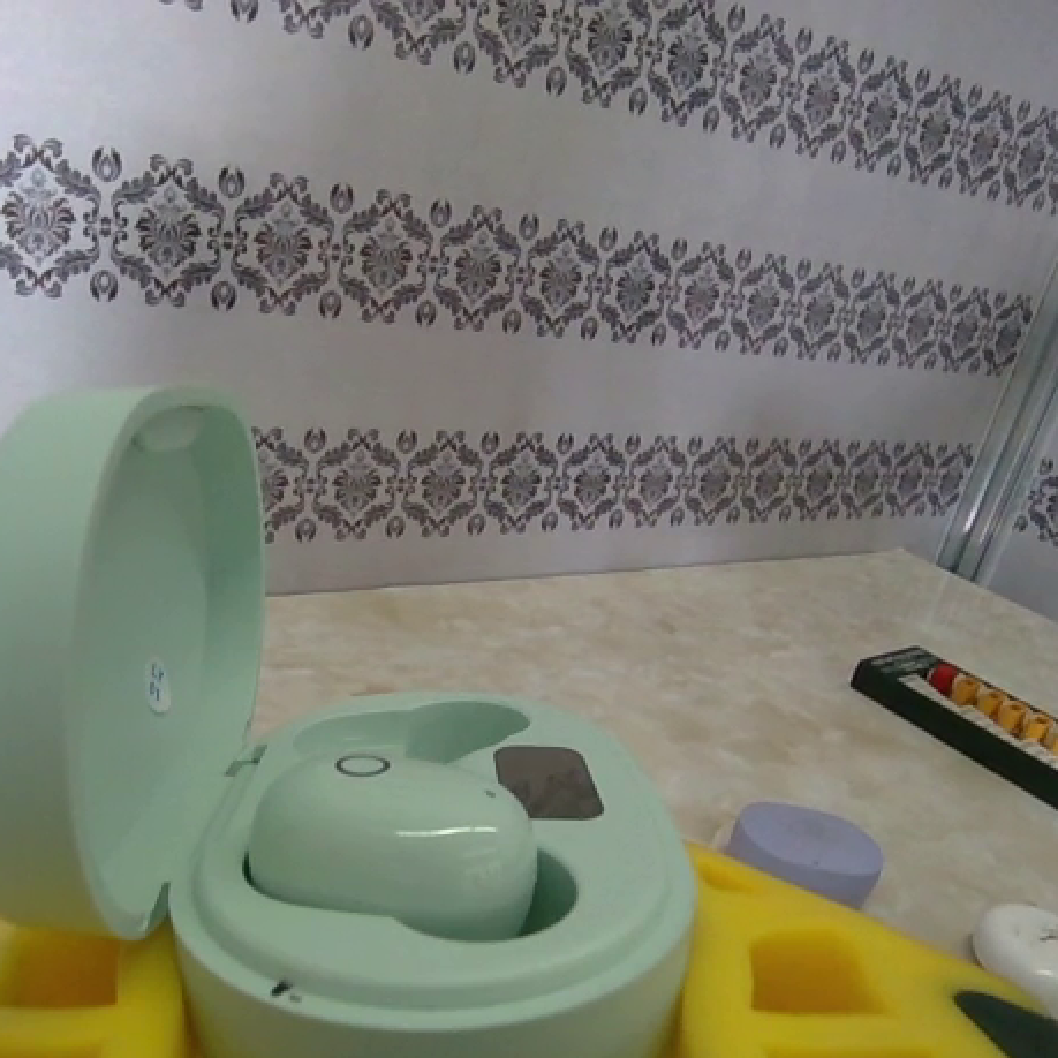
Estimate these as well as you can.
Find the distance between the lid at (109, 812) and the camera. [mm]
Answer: 67 mm
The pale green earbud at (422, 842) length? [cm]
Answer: 2.0 cm
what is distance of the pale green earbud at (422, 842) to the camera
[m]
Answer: 0.061 m
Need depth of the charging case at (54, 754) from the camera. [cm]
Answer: 5.0 cm
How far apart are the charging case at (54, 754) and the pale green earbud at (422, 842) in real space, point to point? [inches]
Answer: 1.0 in
